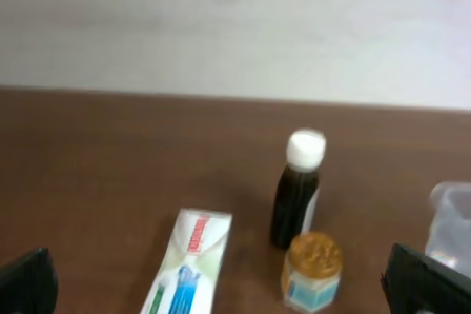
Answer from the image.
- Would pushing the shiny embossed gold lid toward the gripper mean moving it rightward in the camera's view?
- no
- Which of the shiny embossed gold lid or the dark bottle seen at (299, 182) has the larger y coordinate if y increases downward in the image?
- the shiny embossed gold lid
